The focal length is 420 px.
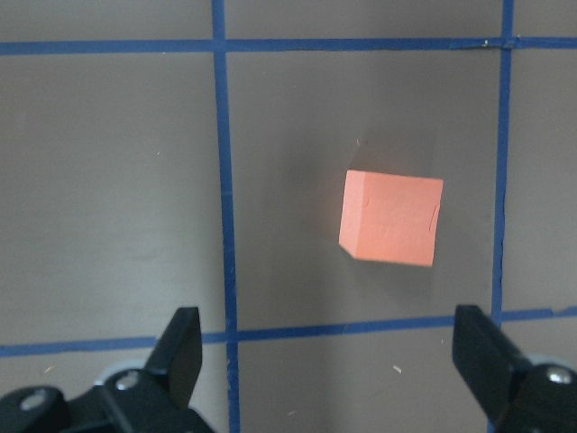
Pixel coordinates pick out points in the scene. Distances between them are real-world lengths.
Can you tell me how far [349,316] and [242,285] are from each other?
0.10m

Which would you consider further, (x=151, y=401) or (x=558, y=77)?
(x=558, y=77)

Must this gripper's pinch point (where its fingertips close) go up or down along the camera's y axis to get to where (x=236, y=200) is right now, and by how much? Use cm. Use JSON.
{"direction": "up", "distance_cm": 5.1}

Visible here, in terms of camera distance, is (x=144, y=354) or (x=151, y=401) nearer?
(x=151, y=401)

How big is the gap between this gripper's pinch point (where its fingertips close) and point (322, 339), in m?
0.23

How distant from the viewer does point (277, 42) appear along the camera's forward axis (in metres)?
0.34

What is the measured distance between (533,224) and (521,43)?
158mm

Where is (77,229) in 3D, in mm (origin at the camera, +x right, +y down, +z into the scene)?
(-178, 12, 343)

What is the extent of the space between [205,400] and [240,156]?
0.703ft

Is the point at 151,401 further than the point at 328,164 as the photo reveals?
No

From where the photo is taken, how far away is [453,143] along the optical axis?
1.197 feet

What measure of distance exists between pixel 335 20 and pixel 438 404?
0.35 m

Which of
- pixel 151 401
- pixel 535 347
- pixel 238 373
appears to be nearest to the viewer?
pixel 151 401

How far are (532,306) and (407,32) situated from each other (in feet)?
0.89

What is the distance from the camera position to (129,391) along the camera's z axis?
0.311 ft

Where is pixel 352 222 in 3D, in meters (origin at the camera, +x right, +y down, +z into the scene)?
(0.044, 0.005, 0.322)

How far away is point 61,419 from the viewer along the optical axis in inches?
3.67

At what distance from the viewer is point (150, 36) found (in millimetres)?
333

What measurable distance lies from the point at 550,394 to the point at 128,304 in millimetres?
329

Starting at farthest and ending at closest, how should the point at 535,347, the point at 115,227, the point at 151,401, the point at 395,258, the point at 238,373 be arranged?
1. the point at 535,347
2. the point at 238,373
3. the point at 115,227
4. the point at 395,258
5. the point at 151,401

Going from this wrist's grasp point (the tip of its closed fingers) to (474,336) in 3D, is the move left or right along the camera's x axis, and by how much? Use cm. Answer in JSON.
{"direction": "right", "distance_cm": 4.3}

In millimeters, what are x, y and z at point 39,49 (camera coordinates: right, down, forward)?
(-200, -129, 326)

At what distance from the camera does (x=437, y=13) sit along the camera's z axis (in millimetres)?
351

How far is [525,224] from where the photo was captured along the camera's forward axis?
379mm

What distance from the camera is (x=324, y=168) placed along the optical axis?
357 mm

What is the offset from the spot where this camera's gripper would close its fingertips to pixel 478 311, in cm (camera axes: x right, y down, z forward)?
(4.8, -0.7, -2.2)

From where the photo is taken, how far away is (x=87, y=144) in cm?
33.7
